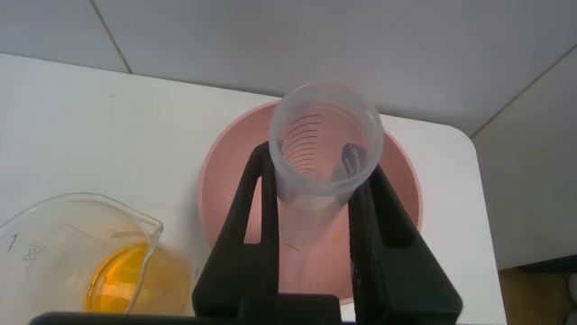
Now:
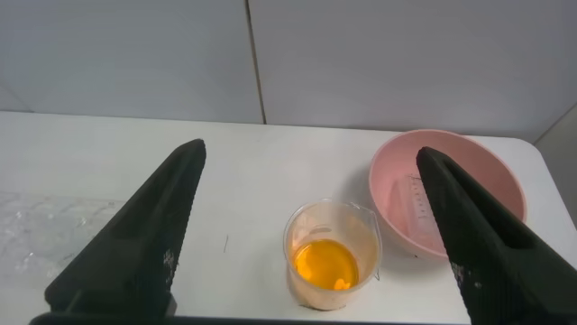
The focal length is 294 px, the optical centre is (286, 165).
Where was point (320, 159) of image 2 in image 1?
[188, 128]
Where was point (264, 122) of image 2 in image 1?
[127, 70]
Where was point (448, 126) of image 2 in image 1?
[366, 101]
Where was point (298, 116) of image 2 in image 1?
[168, 66]
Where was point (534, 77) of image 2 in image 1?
[474, 40]
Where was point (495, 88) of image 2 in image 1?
[423, 52]
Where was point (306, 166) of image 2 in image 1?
[165, 137]
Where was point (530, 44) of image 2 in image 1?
out of view
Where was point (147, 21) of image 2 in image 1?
out of view
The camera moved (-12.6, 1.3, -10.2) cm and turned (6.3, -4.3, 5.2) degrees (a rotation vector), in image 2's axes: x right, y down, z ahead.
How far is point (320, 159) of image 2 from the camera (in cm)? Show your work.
Match in image 1: (188, 128)
Lens distortion: small
Corrected for the turn = (188, 128) rotated by (-6.3, 4.3, -5.2) degrees = (211, 169)
Disparity in x = 211 - 320 = -109 px
Pixels from centre = 211 - 286 = -75 px
Depth = (focal length * move right - pixels from centre * move ahead) / disparity = (294 * (-12.6) - (-75) * (-10.2)) / (-109) = (-3704.4 - 765) / (-109) = -4469.4 / (-109) = 41.0 cm
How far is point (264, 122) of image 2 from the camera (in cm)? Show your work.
Match in image 1: (127, 70)
Lens distortion: small
Corrected for the turn = (127, 70) rotated by (-6.3, 4.3, -5.2) degrees = (152, 120)
Disparity in x = 152 - 264 = -112 px
Pixels from centre = 152 - 286 = -134 px
Depth = (focal length * move right - pixels from centre * move ahead) / disparity = (294 * (-12.6) - (-134) * (-10.2)) / (-112) = (-3704.4 - 1366.8) / (-112) = -5071.2 / (-112) = 45.3 cm
